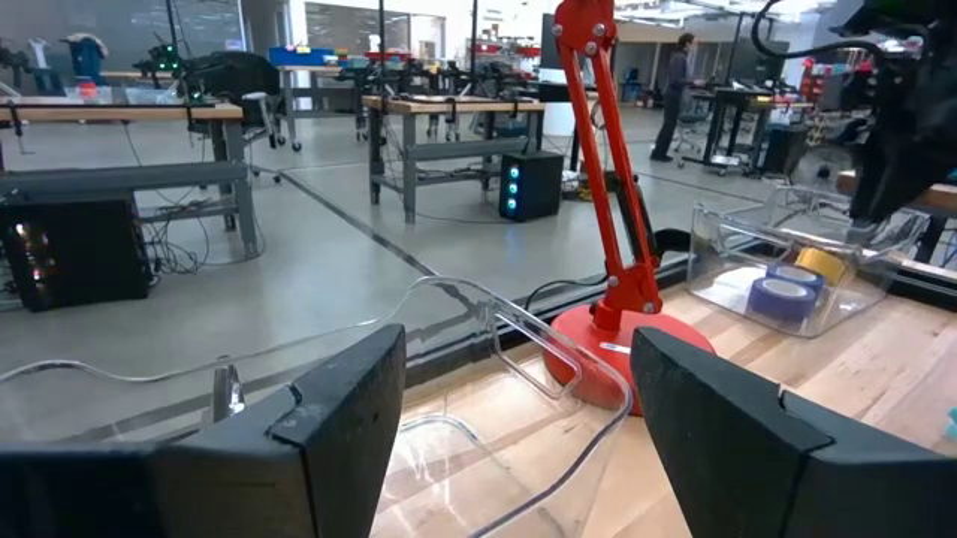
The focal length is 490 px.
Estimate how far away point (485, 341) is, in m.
0.430
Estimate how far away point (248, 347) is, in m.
2.027
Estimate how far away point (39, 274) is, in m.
2.176
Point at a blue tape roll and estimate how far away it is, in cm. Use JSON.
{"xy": [782, 299], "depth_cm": 51.9}
